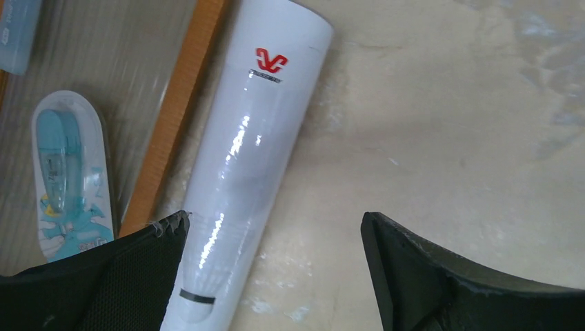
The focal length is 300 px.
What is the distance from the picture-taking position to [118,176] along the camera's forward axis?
26.4 cm

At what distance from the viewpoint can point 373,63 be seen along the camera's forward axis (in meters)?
0.232

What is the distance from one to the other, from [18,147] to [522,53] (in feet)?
1.423

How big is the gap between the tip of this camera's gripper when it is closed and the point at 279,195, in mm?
110

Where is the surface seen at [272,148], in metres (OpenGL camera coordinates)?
(-0.016, 0.013, -0.201)

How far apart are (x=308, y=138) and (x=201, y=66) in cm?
10.1

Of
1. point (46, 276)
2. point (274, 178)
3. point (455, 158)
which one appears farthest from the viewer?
point (455, 158)

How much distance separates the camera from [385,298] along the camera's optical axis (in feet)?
0.391

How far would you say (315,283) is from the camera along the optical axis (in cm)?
26.5

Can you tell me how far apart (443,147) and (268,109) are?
0.143 meters

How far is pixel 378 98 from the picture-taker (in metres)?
0.235

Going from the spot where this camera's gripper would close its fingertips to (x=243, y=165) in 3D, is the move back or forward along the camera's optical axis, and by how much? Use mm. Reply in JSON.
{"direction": "forward", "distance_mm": 48}

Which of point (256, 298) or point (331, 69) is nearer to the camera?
point (331, 69)

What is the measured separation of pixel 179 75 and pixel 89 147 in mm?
102

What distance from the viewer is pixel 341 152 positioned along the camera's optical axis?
24.5 centimetres

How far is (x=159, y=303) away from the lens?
0.115m

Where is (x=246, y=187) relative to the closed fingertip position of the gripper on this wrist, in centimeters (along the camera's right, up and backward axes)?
(-2.6, 1.2, -5.3)

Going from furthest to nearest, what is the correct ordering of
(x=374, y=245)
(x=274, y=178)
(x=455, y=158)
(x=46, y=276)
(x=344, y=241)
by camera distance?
(x=344, y=241)
(x=455, y=158)
(x=274, y=178)
(x=374, y=245)
(x=46, y=276)

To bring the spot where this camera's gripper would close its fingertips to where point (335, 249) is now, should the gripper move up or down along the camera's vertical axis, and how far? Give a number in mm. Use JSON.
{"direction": "down", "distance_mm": 45}

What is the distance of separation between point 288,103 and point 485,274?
0.144 metres

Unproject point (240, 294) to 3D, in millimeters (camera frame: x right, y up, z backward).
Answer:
(-45, -99, -232)

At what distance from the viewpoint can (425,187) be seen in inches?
9.44

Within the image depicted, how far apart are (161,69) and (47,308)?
0.229 metres

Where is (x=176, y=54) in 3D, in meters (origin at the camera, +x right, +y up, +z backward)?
(-0.100, 0.095, -0.246)

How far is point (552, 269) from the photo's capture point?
0.771 ft

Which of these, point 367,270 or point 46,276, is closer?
point 46,276
